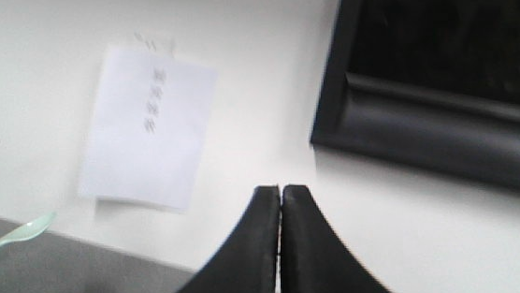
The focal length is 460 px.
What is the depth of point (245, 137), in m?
0.853
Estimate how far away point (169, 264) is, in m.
0.895
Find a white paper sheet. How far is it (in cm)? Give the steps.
Position in the image: (153, 98)
Edges: (133, 199), (163, 57)
Size in pixels = sqrt((163 - 133)^2 + (199 - 57)^2) = 145 px
Real size: about 27.8 cm
Depth = focal length * real size / size in pixels = 460 * 27.8 / 145 = 88.2 cm
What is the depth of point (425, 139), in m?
0.757
